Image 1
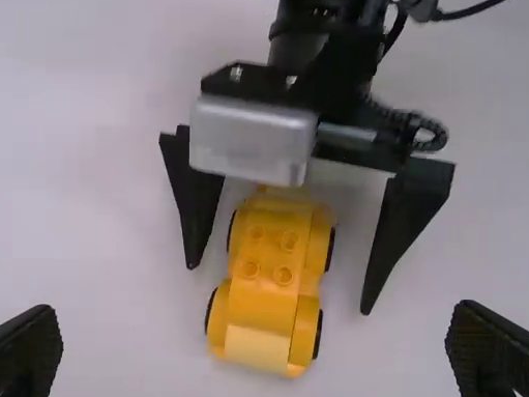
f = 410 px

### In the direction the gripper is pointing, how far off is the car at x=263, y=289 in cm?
8.5 cm

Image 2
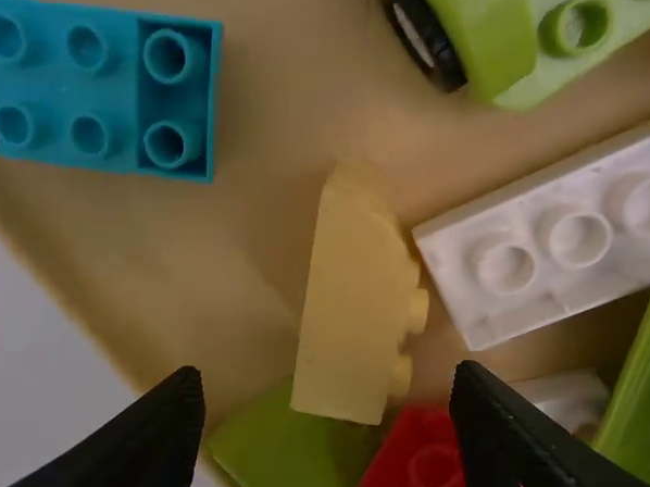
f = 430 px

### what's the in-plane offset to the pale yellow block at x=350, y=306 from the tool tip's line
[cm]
Right: 0.4 cm, up: 2.3 cm

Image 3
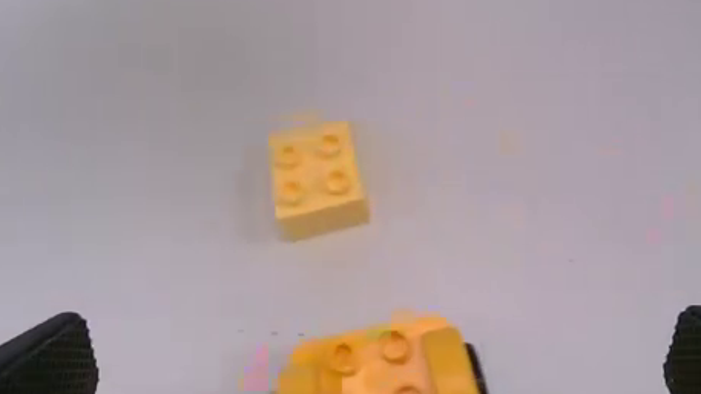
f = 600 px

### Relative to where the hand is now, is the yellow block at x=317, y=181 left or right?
Left

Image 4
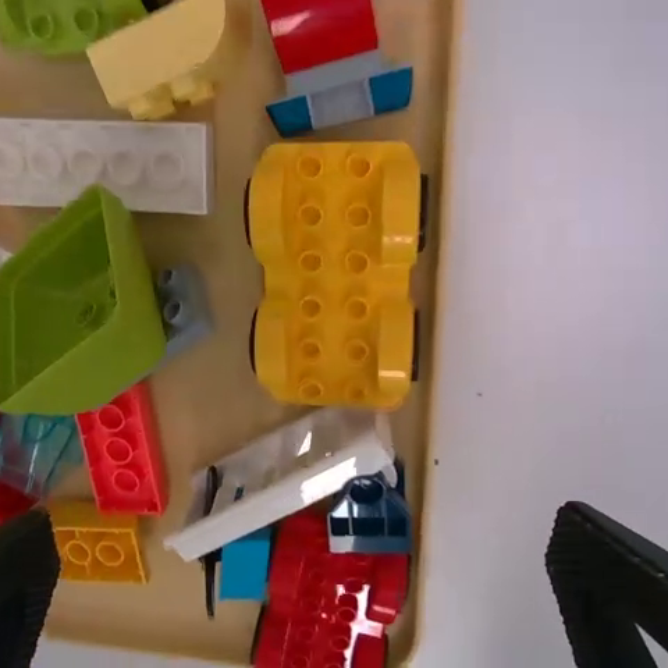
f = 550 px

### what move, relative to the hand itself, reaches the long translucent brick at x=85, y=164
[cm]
Left: 8.1 cm, up: 4.2 cm, forward: 13.9 cm

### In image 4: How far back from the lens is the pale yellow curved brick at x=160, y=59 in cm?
16.8 cm

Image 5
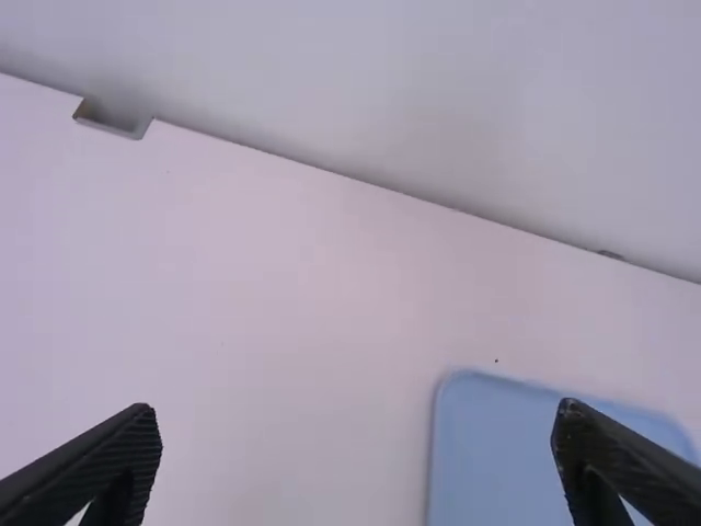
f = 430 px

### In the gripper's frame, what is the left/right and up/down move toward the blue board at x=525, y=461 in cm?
Right: 14.7 cm, down: 23.6 cm

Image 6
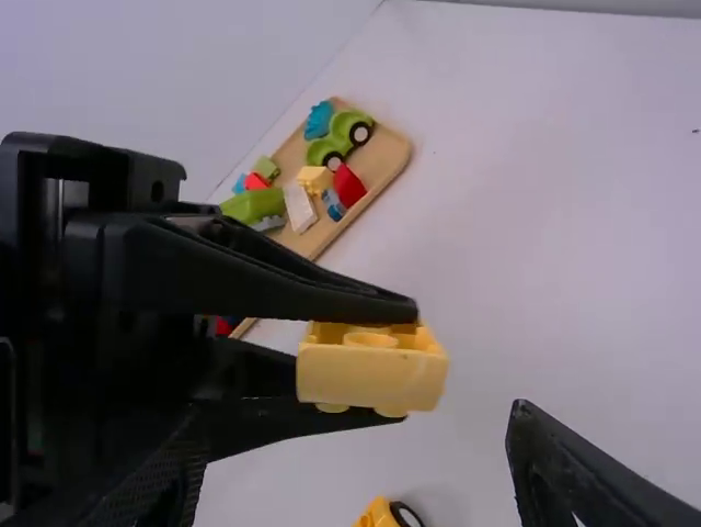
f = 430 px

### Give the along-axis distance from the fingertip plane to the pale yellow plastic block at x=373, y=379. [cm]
0.7 cm

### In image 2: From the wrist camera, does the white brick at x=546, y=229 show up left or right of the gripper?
Right

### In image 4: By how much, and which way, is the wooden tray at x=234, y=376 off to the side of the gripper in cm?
Left: 2.9 cm

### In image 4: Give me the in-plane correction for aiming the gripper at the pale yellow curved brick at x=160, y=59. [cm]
Left: 4.4 cm, up: 7.7 cm

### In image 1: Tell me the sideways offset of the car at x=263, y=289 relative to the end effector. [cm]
Right: 0.5 cm

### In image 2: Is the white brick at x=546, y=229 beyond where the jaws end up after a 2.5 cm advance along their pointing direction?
No

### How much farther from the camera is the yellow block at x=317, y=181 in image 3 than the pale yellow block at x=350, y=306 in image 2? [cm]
13.3 cm

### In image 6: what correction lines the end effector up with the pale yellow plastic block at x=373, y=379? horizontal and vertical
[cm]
Right: 0.4 cm, up: 0.7 cm

